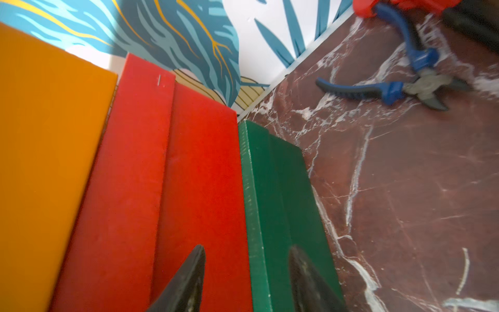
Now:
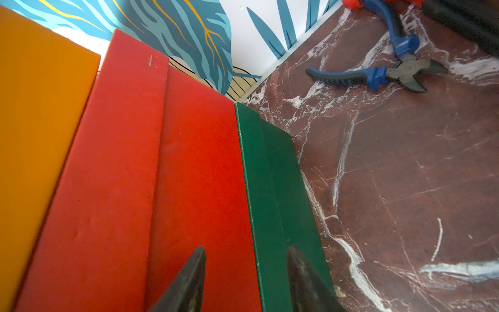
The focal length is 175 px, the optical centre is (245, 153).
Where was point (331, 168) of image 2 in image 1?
[344, 185]
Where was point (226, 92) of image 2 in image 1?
[234, 101]
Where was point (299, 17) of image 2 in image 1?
[307, 25]
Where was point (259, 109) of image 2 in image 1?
[268, 120]
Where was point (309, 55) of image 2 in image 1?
[319, 65]
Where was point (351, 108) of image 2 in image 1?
[365, 123]
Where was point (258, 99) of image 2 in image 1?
[266, 109]
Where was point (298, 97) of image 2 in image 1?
[307, 109]
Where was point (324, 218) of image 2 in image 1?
[337, 238]
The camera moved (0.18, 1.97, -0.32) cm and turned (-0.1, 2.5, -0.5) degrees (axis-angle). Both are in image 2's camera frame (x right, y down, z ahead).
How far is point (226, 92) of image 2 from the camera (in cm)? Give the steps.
Match in image 1: (234, 101)
Lens distortion: small
Corrected for the turn = (234, 101) rotated by (0.1, -2.5, 0.5) degrees = (227, 100)
Shift in y = 100 - 92 = 8 px, too small to triangulate
Depth by eye: about 43.4 cm
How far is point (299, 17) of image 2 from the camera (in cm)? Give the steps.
Match in image 1: (307, 25)
Lens distortion: small, but non-square pixels can throw off triangulation
Depth by eye: about 31.7 cm
